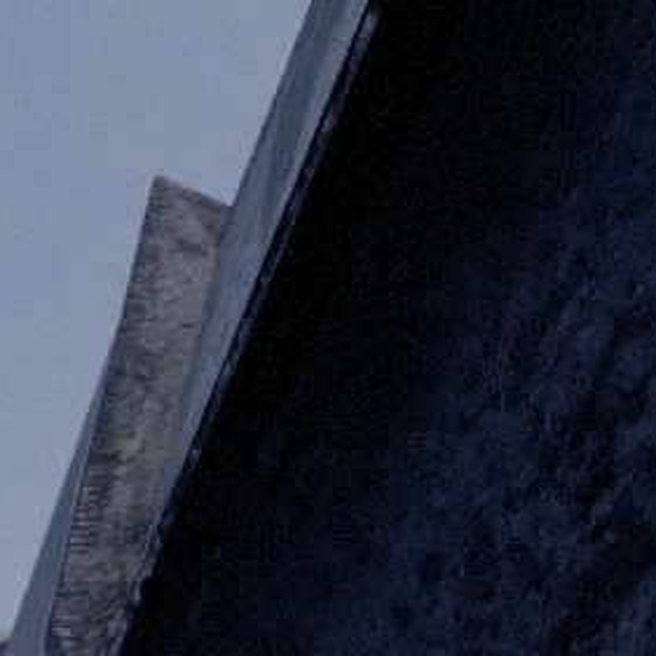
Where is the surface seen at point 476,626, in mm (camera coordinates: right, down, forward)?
(576, 1107, 2899)

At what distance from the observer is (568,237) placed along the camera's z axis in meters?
2.43

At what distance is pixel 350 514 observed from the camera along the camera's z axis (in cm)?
329

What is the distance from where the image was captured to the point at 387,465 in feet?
10.2

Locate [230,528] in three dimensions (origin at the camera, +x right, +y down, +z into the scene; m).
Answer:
(-0.42, 0.93, 3.84)

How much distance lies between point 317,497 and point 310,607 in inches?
19.7

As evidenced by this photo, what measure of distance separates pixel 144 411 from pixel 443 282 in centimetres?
427

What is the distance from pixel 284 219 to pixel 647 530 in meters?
1.56

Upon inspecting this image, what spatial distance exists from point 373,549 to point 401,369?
0.78m

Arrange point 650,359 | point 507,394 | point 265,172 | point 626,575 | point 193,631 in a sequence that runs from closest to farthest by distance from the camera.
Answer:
point 650,359 < point 626,575 < point 507,394 < point 193,631 < point 265,172

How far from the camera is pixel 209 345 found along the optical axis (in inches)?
235

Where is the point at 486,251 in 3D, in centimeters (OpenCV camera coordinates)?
(58, -28, 266)

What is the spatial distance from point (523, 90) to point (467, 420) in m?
1.23

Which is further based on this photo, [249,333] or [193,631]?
[193,631]

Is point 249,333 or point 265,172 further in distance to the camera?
point 265,172

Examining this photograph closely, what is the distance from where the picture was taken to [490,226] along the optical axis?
264 cm

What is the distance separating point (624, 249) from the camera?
230 cm

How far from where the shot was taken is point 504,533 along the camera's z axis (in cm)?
276

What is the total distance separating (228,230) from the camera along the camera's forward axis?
28.8ft

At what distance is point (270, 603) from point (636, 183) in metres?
2.54

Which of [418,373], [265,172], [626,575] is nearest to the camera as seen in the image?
[626,575]

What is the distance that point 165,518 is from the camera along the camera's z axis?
10.5ft

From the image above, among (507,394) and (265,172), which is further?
(265,172)
